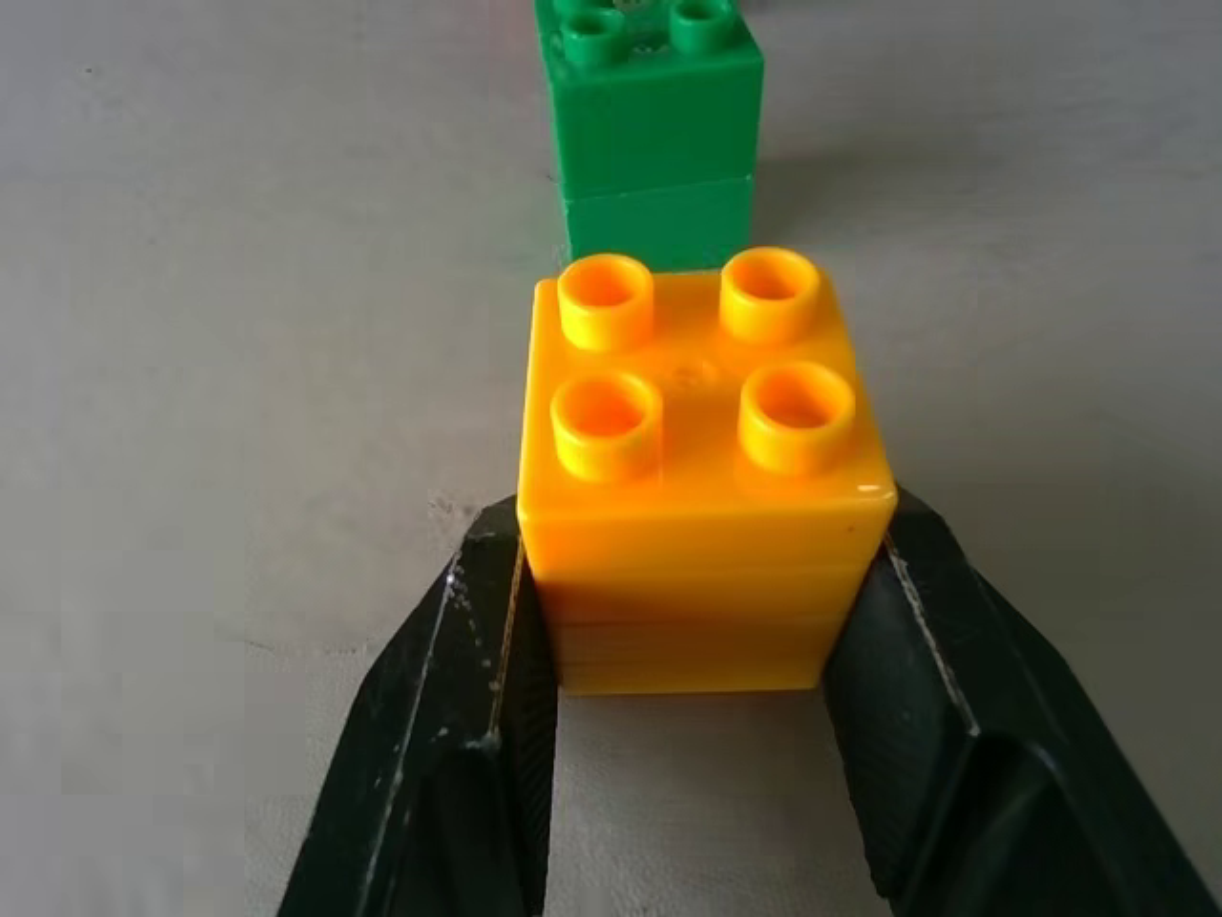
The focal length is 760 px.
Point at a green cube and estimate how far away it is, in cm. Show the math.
Location: (650, 115)
Edges: (552, 99), (758, 99)
Apparent span = 758 − 552 = 206 px
True span ≈ 3.1 cm
Distance from the camera = focal length × true span ÷ apparent span = 760 × 3.1 ÷ 206 = 11.4 cm
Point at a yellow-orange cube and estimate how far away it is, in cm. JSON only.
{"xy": [695, 480], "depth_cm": 6.9}
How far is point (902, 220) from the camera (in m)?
0.14
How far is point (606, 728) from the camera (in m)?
0.08
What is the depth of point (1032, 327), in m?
0.12
